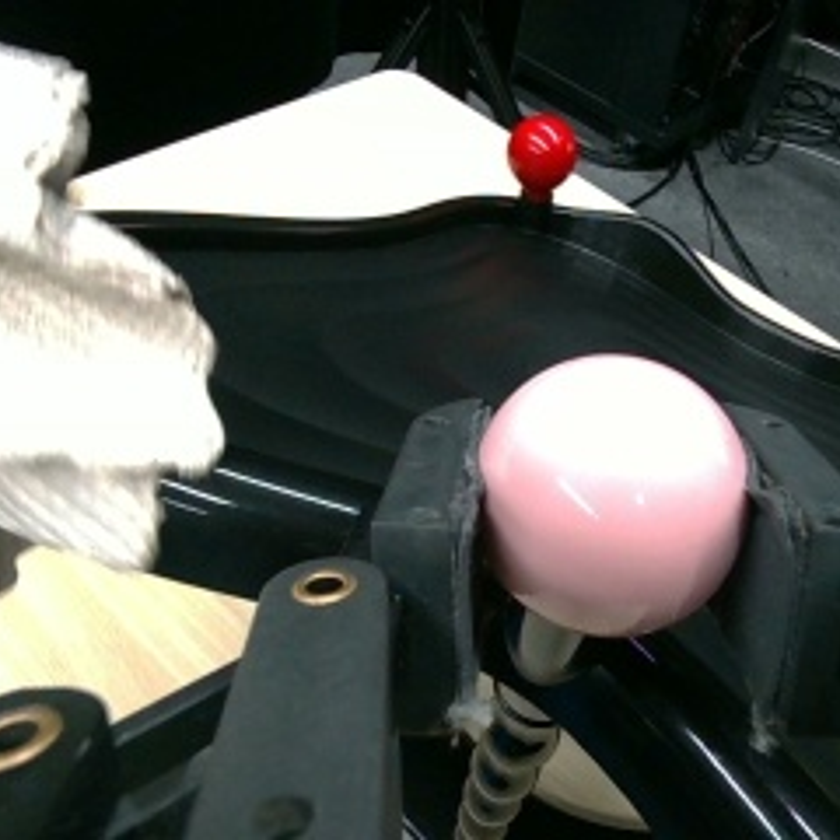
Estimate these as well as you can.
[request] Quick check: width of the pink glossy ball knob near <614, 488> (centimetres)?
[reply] about 2.8 centimetres
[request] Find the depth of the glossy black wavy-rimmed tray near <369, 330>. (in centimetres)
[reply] about 22.8 centimetres
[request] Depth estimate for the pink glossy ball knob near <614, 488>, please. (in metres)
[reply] about 0.079 metres
